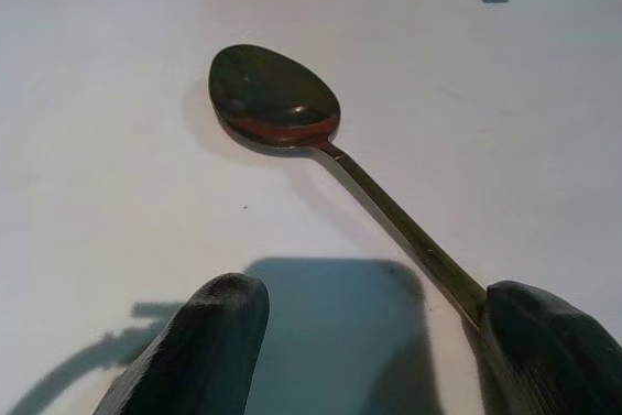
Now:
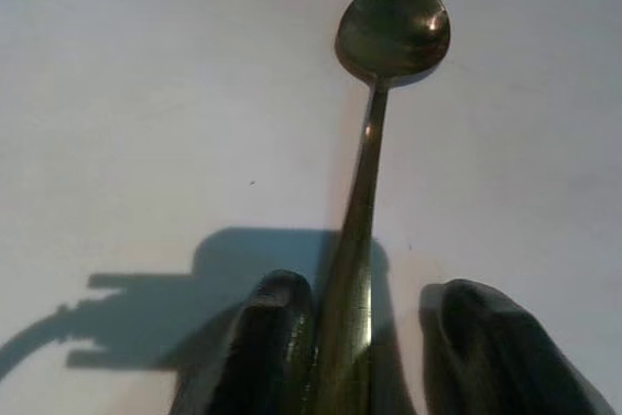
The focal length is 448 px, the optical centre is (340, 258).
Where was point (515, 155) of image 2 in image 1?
[487, 191]
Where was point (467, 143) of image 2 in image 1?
[441, 180]
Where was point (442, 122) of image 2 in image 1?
[419, 161]
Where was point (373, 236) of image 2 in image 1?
moved
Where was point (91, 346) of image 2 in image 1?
moved
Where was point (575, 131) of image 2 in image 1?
[547, 168]
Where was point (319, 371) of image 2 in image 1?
moved
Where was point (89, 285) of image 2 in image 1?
moved
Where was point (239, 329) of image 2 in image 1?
on the gripper
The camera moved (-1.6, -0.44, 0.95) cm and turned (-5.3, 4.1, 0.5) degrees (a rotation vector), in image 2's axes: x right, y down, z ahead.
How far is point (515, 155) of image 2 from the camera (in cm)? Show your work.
Match in image 1: (487, 191)
Lens distortion: small
Corrected for the turn = (487, 191) rotated by (5.3, -4.1, -0.5) degrees = (454, 149)
Disparity in x = 454 − 515 = -61 px
Pixels from centre = 454 − 340 = 114 px
Depth = (focal length × move right − pixels from centre × move ahead) / disparity = (448 × (-1.6) − 114 × 0.95) / (-61) = (-716.8 − 108.3) / (-61) = -825.1 / (-61) = 13.5 cm
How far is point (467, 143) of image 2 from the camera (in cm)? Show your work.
Match in image 1: (441, 180)
Lens distortion: small
Corrected for the turn = (441, 180) rotated by (5.3, -4.1, -0.5) degrees = (409, 137)
Disparity in x = 409 − 467 = -58 px
Pixels from centre = 409 − 340 = 69 px
Depth = (focal length × move right − pixels from centre × move ahead) / disparity = (448 × (-1.6) − 69 × 0.95) / (-58) = (-716.8 − 65.55) / (-58) = -782.35 / (-58) = 13.5 cm
